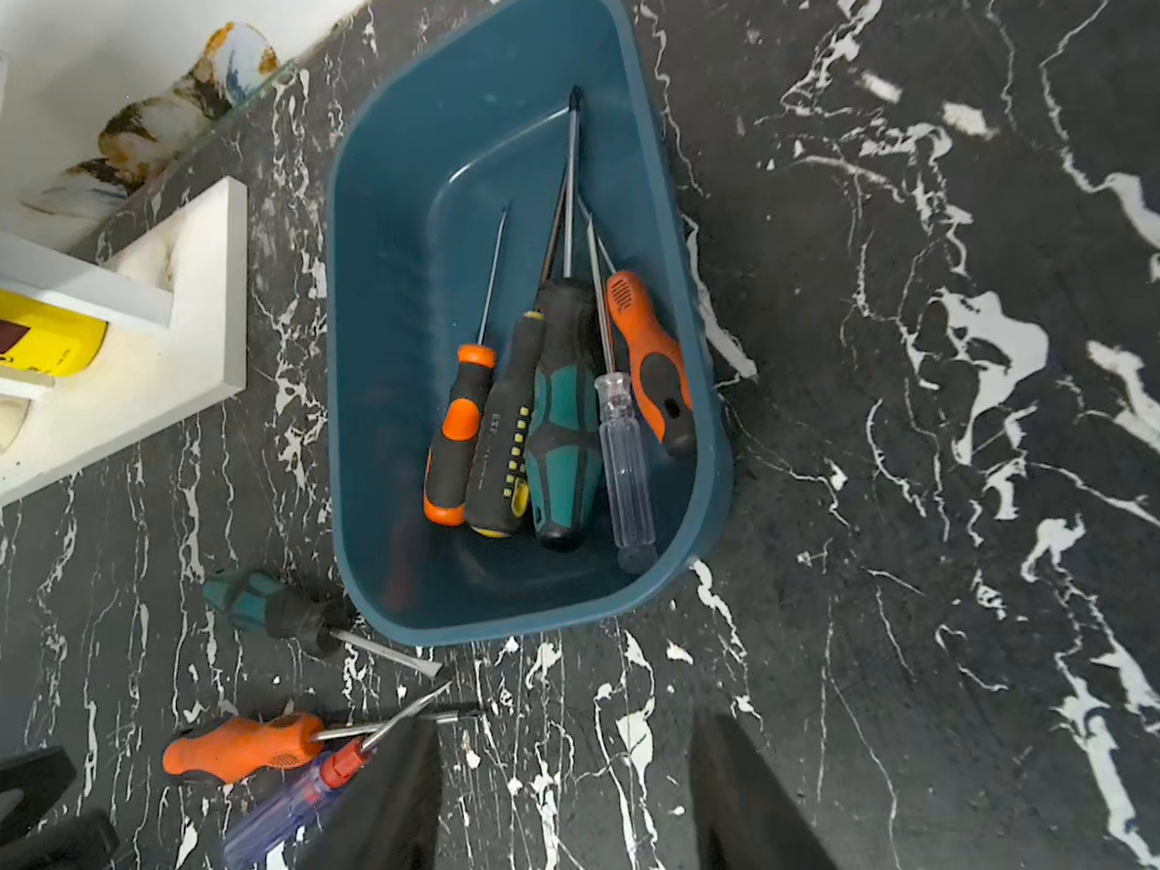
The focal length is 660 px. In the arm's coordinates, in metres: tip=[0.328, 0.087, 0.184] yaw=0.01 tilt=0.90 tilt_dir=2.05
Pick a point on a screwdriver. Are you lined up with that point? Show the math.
Screwdriver: pixel (453, 445)
Going straight down, the gripper lands at: (805, 661)
Error right in the image ≈ -0.141 m
Error up in the image ≈ 0.082 m
Image right, in the arm's axes = (cos(yaw), sin(yaw)) = (cos(0.01), sin(0.01)) = (1.000, 0.010)
Image up, in the arm's axes = (-sin(yaw), cos(yaw)) = (-0.010, 1.000)
Move = error right × image right + error up × image up = -0.141 × (1.000, 0.010) + 0.082 × (-0.010, 1.000) = (-0.142, 0.081) m
Target = tip + move = (0.328, 0.087) + (-0.142, 0.081) = (0.186, 0.168) m
Length of the move = √((-0.142)² + 0.081²) = 0.163 m
Lined up (within 0.02 m)? 0.163 ≥ 0.02, so no
